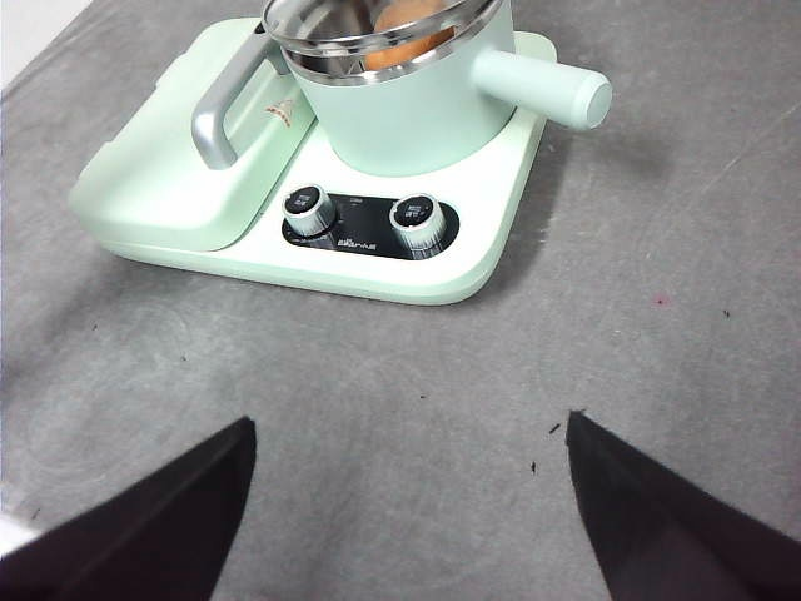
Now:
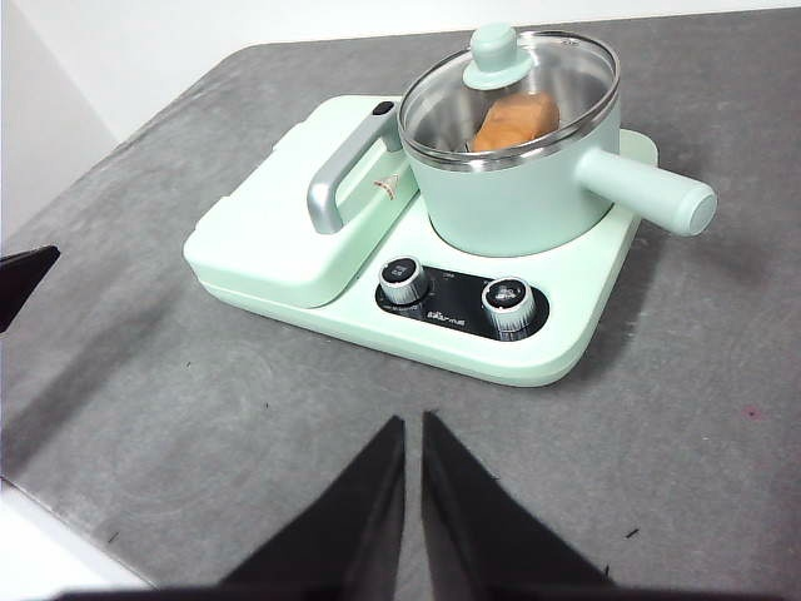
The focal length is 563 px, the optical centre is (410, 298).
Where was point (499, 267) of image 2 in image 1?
[406, 186]
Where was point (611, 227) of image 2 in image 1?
[515, 132]
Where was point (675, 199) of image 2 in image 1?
[571, 90]
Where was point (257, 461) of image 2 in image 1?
[179, 416]
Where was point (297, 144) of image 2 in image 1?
[180, 77]
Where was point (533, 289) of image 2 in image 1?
[441, 204]
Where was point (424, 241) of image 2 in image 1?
[328, 167]
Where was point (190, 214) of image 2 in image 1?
[78, 169]
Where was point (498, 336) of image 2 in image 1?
[411, 255]
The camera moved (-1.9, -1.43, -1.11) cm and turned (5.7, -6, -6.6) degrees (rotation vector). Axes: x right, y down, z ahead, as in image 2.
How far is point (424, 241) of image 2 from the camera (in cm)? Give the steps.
Match in image 1: (328, 167)
Lens distortion: small
Corrected for the turn = (328, 167) rotated by (-5.7, 6, 6.6) degrees = (400, 221)
Shift in x = 400 - 424 = -24 px
Pixels from centre = 400 - 410 = -10 px
Depth = (focal length * move right - pixels from centre * move ahead) / shift = (563 * (-1.9) - (-10) * (-1.11)) / (-24) = (-1069.7 - 11.1) / (-24) = -1080.8 / (-24) = 45.0 cm
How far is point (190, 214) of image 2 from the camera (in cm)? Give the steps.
Match in image 1: (78, 169)
Lens distortion: small
Corrected for the turn = (78, 169) rotated by (-5.7, 6, 6.6) degrees = (171, 201)
Shift in x = 171 - 190 = -19 px
Pixels from centre = 171 - 410 = -239 px
Depth = (focal length * move right - pixels from centre * move ahead) / shift = (563 * (-1.9) - (-239) * (-1.11)) / (-19) = (-1069.7 - 265.29) / (-19) = -1334.99 / (-19) = 70.3 cm
